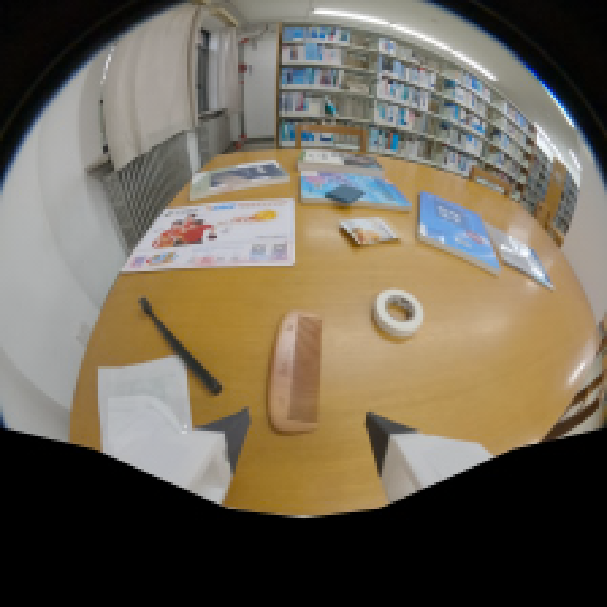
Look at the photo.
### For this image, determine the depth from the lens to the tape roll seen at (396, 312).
29.1cm

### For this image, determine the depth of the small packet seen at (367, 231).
39.3cm

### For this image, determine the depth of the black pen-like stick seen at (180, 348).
24.2cm

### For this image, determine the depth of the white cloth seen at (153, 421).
18.5cm

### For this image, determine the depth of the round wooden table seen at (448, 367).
24.0cm

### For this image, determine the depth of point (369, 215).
45.3cm

